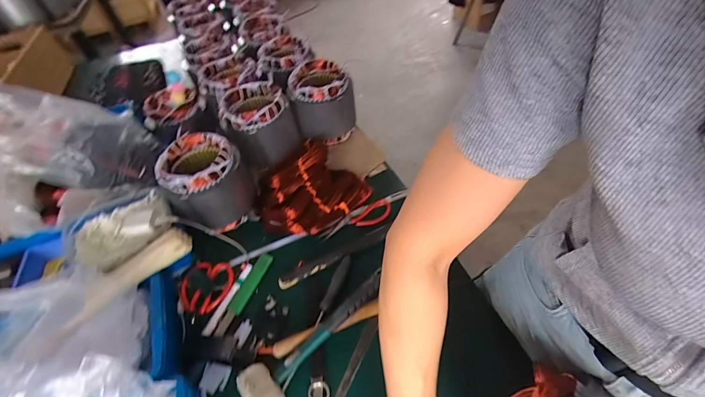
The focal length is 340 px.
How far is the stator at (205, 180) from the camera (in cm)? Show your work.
Edge pixels: (156, 180), (255, 181)
Physical span ~ 20.1 cm
Apparent span = sqrt((255 - 156)**2 + (181 - 180)**2) = 99 px
Depth = focal length * physical span / apparent span = 340 * 20.1 / 99 = 69.0 cm
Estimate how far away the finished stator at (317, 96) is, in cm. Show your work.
Edge pixels: (328, 59), (328, 145)
Physical span ~ 21.0 cm
Apparent span = 145 - 59 = 86 px
Depth = focal length * physical span / apparent span = 340 * 21.0 / 86 = 83.0 cm
